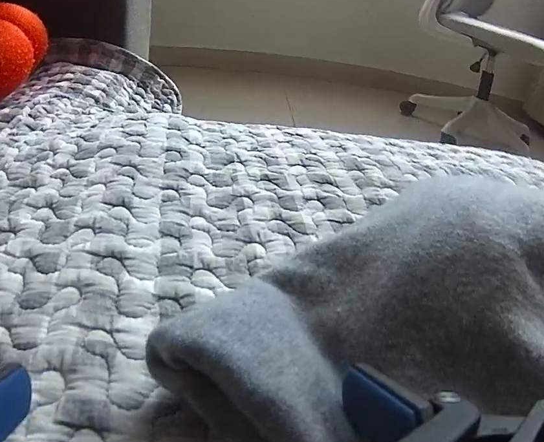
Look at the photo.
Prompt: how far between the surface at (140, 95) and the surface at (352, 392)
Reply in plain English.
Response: Straight-line distance, the surface at (140, 95) to the surface at (352, 392): 57.2 centimetres.

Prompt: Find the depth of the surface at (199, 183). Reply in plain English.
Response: The surface at (199, 183) sits 31.5 centimetres from the camera.

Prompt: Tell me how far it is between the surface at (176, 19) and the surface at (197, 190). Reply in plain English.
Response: distance from the surface at (176, 19) to the surface at (197, 190) is roughly 194.0 centimetres

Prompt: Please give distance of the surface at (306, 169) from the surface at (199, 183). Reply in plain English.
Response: The distance from the surface at (306, 169) to the surface at (199, 183) is 8.6 centimetres.

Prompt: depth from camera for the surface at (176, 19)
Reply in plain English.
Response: The camera's distance to the surface at (176, 19) comes out to 199.5 centimetres.

